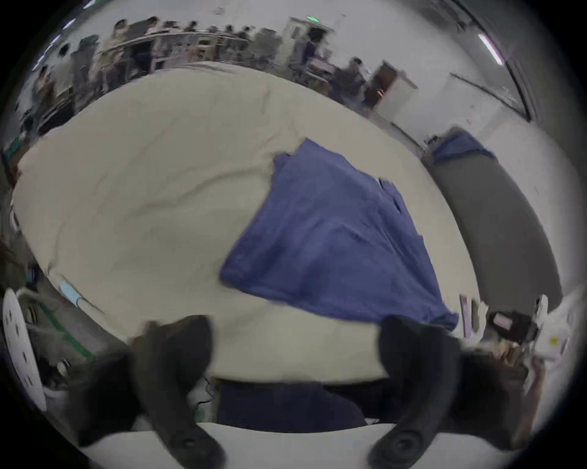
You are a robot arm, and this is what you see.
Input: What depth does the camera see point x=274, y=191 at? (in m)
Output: 0.289 metres
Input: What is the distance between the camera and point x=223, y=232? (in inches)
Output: 8.8 inches
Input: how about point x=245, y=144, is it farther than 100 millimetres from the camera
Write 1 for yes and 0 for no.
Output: 1
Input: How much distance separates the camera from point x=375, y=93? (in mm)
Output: 4741 millimetres
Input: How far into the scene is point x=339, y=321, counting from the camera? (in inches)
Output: 8.8 inches
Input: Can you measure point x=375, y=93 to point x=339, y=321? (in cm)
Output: 779.5 centimetres
